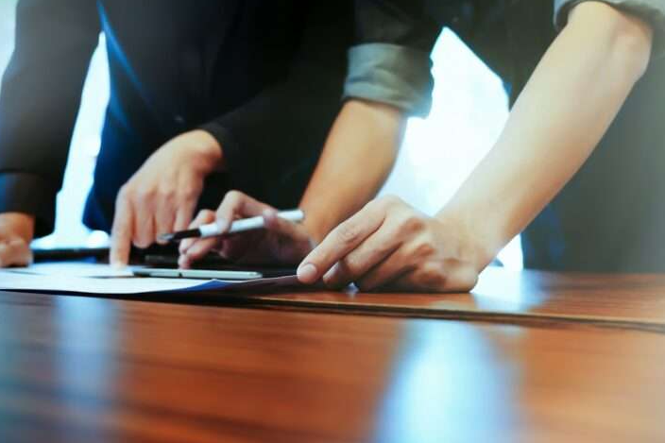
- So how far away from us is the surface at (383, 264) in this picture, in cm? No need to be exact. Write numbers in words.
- fifty-eight centimetres
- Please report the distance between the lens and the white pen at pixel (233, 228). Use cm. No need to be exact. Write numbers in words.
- seventy-four centimetres
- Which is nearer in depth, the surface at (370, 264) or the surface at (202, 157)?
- the surface at (370, 264)
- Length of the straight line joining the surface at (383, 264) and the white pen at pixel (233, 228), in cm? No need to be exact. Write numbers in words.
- twenty-one centimetres
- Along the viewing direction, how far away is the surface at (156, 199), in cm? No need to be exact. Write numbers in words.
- one hundred four centimetres
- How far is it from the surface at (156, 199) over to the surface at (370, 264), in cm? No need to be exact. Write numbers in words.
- fifty-three centimetres
